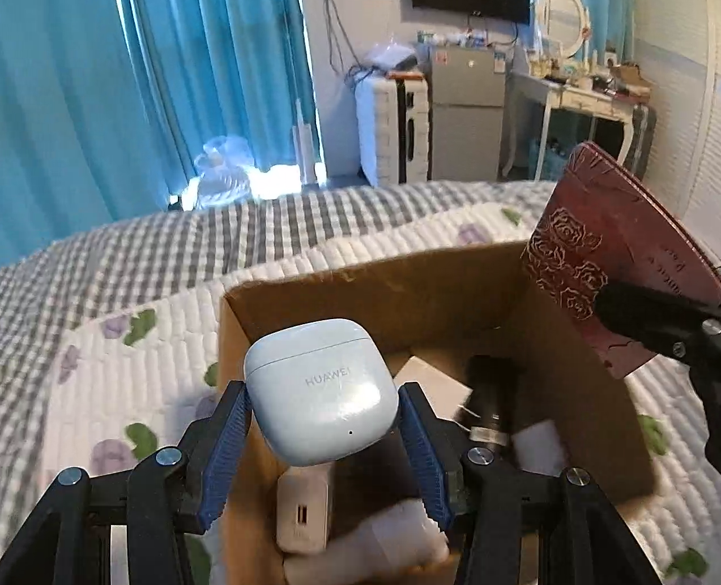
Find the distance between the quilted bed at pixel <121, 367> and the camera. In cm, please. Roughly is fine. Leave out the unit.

25

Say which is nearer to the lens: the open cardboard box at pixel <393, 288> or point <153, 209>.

open cardboard box at pixel <393, 288>

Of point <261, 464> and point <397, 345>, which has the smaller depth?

point <261, 464>

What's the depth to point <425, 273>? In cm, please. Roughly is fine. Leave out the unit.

21

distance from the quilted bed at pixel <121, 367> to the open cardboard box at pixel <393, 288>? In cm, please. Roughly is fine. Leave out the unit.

24

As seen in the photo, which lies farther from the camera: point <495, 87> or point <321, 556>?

point <495, 87>

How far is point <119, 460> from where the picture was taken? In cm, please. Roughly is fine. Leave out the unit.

20

